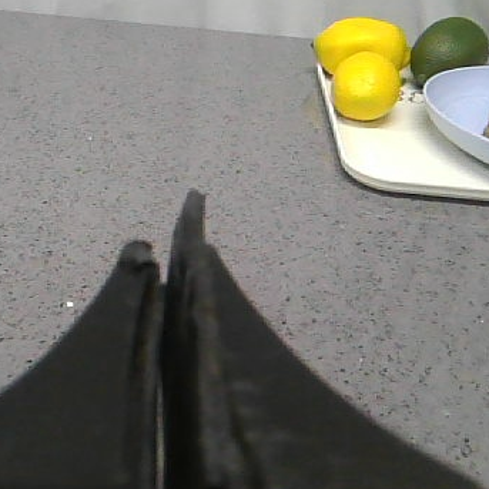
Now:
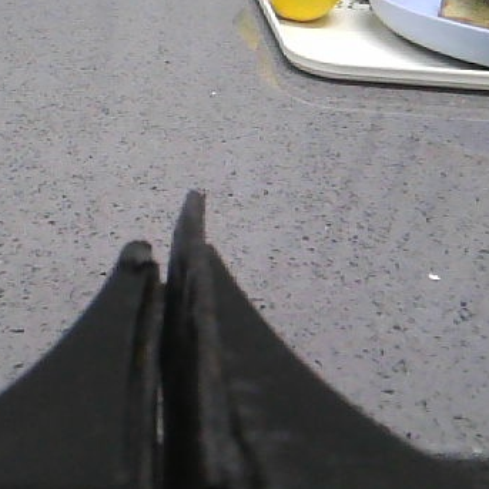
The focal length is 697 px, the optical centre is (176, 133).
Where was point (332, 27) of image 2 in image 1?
[389, 127]
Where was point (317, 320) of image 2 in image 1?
hidden
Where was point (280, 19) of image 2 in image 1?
[339, 117]
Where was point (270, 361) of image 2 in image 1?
on the gripper
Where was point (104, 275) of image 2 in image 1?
hidden
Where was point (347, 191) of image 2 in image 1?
[380, 321]
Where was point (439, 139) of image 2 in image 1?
[472, 262]
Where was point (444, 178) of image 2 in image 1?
[469, 308]
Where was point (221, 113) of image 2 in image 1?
[280, 231]
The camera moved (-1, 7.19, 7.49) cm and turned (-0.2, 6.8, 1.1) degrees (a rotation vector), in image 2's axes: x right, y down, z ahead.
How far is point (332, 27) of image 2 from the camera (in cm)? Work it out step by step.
In image 1: (389, 127)
Lens distortion: small
With the camera's turn undone = (389, 127) rotated by (0.2, -6.8, -1.1) degrees = (301, 122)
Parallax in y = 122 − 27 = 95 px
Pixels from centre = 122 − 133 = -11 px
Depth = (focal length × move down − pixels from centre × move ahead) / parallax = (697 × 7.19 − (-11) × 7.49) / 95 = (5011.43 − (-82.39)) / 95 = 5093.82 / 95 = 53.6 cm
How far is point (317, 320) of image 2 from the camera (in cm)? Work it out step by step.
In image 1: hidden, so can't triangulate
Depth by eye ≈ 23.5 cm
